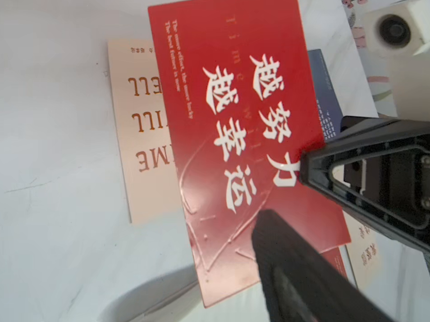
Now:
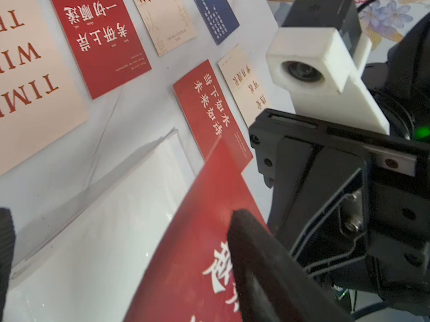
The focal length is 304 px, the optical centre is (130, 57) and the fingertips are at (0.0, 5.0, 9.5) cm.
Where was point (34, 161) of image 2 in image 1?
[163, 220]
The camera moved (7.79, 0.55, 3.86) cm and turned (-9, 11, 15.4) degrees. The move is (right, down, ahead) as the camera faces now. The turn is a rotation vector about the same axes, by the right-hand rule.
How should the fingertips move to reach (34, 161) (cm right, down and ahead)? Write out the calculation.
In image 1: (163, 220)
Lens distortion: small
Without the rotation = (163, 220) rotated by (9, -11, -15.4) degrees = (138, 156)
Shift in x = 138 - 34 = 104 px
Pixels from centre = 138 - 130 = 8 px
Depth = (focal length * move right - pixels from centre * move ahead) / shift = (304 * 7.79 - 8 * 3.86) / 104 = (2368.16 - 30.88) / 104 = 2337.28 / 104 = 22.5 cm
Right of the camera: about -7.1 cm
Down from the camera: about 7.3 cm
Offset = (right, down, depth) - fingertips = (-7.1, 7.3, 22.5) - (0.0, 5.0, 9.5) = (-7.1, 2.3, 13.0) cm
Between the fingers? no
